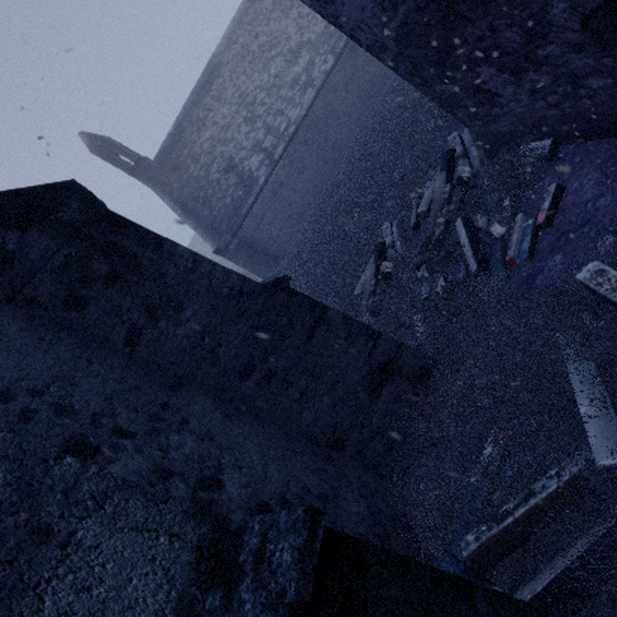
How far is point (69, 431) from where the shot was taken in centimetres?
314

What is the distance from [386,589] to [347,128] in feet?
84.0

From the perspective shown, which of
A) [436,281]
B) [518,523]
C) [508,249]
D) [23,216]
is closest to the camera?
[518,523]

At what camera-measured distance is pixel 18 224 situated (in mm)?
4054

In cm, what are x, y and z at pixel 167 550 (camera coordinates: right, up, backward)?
(-39, -68, -145)

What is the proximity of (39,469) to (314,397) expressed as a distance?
3308 millimetres

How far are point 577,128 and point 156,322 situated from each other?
4.73 m

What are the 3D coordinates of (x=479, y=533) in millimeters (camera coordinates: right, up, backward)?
(1092, -1420, -2968)

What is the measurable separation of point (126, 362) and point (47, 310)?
0.72m

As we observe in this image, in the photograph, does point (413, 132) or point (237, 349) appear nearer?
point (237, 349)

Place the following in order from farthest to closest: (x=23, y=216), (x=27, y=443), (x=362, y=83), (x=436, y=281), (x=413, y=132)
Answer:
(x=362, y=83)
(x=413, y=132)
(x=436, y=281)
(x=23, y=216)
(x=27, y=443)

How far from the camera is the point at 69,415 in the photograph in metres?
3.27

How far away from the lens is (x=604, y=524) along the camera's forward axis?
7.72 feet

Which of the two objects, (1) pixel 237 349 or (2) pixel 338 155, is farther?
(2) pixel 338 155

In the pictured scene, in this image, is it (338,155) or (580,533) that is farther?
(338,155)

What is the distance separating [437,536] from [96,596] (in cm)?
319

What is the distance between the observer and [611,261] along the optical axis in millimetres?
3565

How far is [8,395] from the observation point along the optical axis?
316 centimetres

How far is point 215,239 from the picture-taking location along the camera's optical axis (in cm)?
2641

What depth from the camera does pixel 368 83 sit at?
24279mm

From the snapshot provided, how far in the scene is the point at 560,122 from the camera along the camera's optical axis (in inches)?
195

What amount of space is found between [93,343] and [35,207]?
45.3 inches

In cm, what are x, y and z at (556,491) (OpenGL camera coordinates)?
(150, -111, -277)
